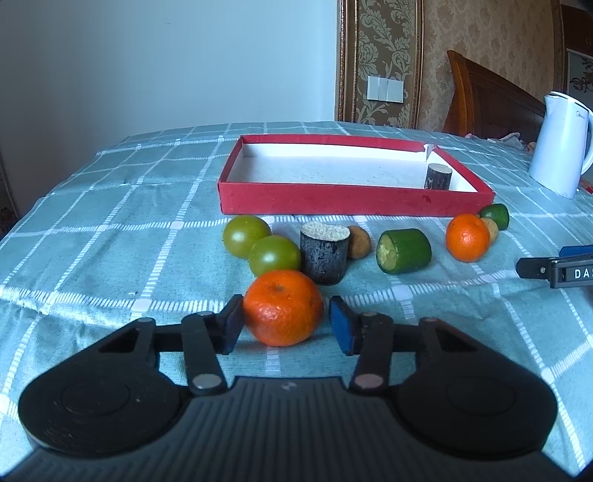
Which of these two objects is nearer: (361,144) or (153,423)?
(153,423)

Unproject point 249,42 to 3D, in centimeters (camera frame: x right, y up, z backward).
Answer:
(-12.6, 61.6, -72.6)

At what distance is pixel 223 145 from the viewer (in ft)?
1.591

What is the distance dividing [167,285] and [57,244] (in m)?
0.166

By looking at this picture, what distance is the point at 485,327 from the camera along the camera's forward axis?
0.147 m

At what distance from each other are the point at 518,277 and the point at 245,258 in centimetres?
24.5

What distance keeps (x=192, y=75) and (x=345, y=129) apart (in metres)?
0.518

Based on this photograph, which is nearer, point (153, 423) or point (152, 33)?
point (153, 423)

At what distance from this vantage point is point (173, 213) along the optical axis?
0.275 meters

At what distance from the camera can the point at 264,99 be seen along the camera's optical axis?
851 mm

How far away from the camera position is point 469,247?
196 mm

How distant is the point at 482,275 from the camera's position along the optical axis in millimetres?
195

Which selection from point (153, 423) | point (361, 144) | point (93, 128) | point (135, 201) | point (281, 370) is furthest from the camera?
point (93, 128)

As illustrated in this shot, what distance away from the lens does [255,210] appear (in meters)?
0.264

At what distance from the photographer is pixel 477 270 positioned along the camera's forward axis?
0.660 feet

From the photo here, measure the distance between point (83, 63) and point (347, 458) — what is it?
40.00 inches

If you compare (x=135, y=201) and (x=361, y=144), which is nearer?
(x=135, y=201)

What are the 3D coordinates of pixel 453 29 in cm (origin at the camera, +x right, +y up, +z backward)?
(80.2, 99.3, -87.4)

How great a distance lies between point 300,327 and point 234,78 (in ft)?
2.843

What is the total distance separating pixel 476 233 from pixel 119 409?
251mm

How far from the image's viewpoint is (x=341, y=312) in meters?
0.116

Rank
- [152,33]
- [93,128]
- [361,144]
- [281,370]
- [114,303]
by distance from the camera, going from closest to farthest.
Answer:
[281,370]
[114,303]
[361,144]
[152,33]
[93,128]

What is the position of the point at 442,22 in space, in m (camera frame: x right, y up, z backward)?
(0.711, 0.980, -0.837)
